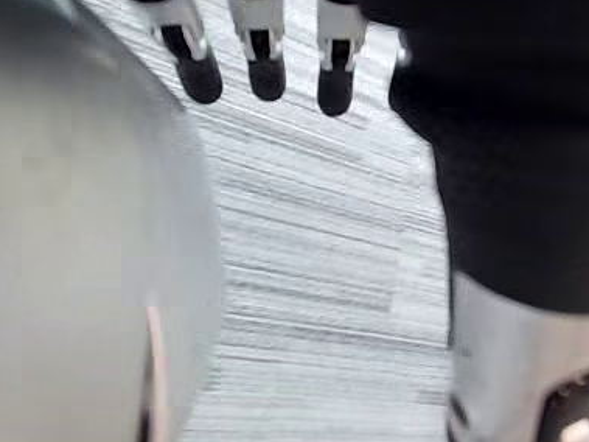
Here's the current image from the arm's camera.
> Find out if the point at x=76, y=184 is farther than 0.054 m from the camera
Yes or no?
yes
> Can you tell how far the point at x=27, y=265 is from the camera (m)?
0.094 m
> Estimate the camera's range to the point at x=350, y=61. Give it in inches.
6.5 in
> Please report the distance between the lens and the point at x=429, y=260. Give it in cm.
75.2 cm
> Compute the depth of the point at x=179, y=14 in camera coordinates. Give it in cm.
13.5 cm
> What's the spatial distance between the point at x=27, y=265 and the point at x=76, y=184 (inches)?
0.8 in
